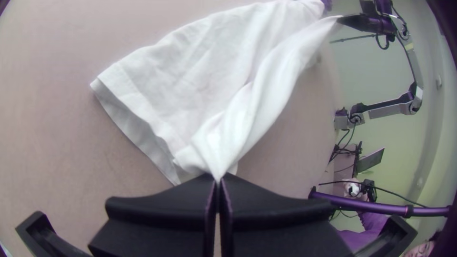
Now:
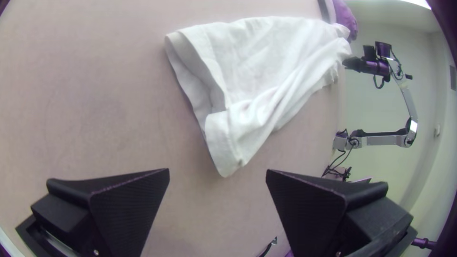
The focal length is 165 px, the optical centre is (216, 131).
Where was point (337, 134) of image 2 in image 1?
[336, 113]
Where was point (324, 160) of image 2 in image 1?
[328, 147]
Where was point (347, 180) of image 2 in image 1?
[360, 155]
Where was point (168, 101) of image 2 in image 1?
[111, 143]
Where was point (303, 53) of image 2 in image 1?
[264, 41]
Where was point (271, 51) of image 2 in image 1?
[216, 54]
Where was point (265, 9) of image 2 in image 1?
[204, 9]
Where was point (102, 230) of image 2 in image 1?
on the gripper
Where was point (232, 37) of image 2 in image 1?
[154, 59]
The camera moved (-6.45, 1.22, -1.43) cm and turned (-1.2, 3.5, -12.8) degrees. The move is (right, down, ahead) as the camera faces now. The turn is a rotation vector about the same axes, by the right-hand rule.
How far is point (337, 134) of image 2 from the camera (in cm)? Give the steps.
Same point in image 1: (336, 113)
Lens distortion: too large to triangulate
Depth by eye ≈ 57.3 cm
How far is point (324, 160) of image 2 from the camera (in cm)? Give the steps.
Same point in image 1: (328, 147)
Lens distortion: too large to triangulate
Depth by eye ≈ 51.7 cm
